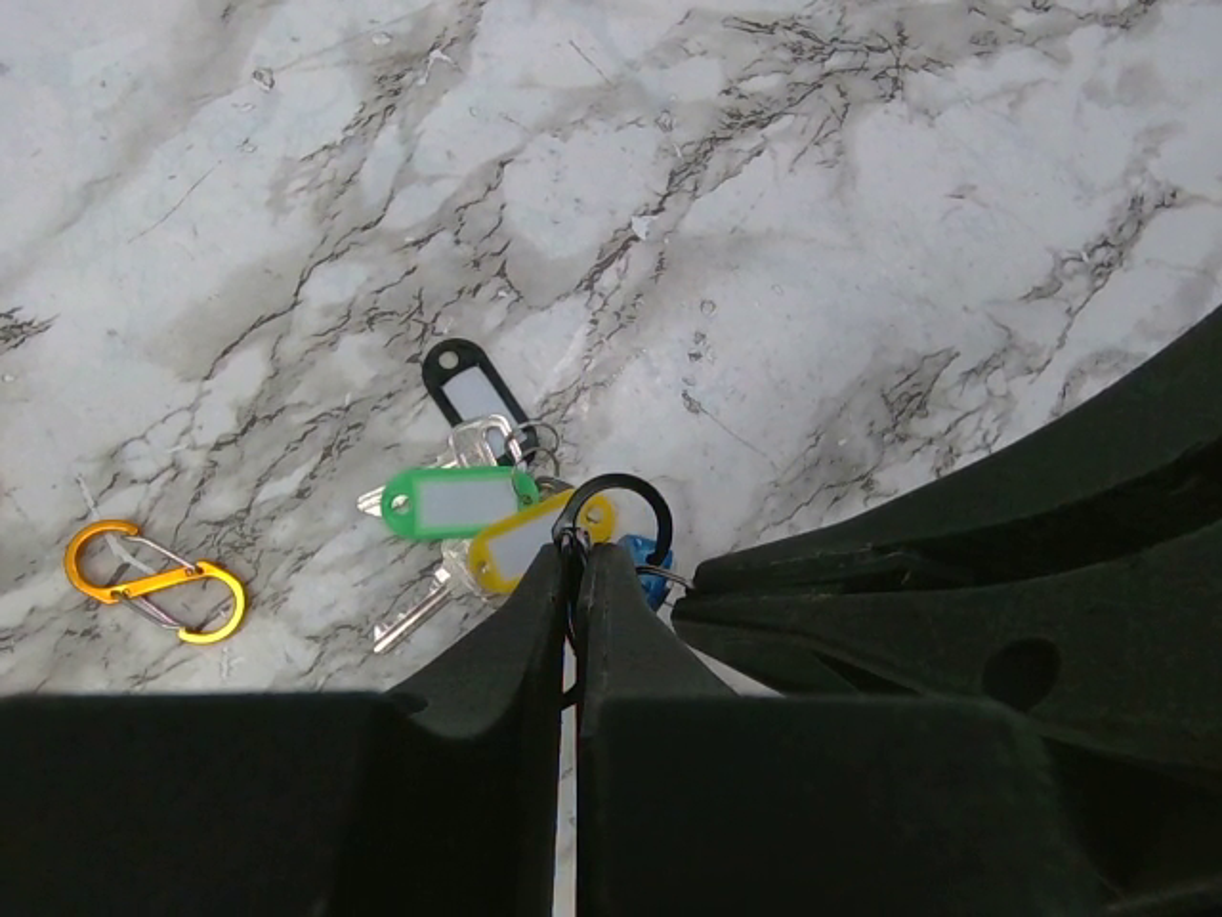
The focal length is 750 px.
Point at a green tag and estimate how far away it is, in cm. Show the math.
Location: (430, 505)
Endpoints: (380, 506), (537, 500)
Size in pixels = √((537 - 380)² + (506 - 500)²) = 157 px
Real size ≈ 4.8 cm
Distance from the camera = focal length · real size / size in pixels = 750 · 4.8 / 157 = 22.9 cm
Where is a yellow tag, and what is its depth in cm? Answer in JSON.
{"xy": [506, 545], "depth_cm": 23.4}
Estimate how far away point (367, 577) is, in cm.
22.9
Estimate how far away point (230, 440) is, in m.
0.226
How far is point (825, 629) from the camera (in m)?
0.107
